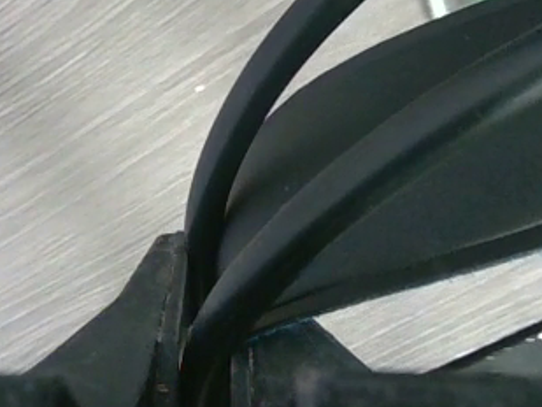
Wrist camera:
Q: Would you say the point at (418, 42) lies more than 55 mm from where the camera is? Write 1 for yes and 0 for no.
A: 1
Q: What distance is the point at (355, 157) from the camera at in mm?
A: About 79 mm
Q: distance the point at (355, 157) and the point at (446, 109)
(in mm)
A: About 11 mm
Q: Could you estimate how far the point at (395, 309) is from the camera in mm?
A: About 458 mm
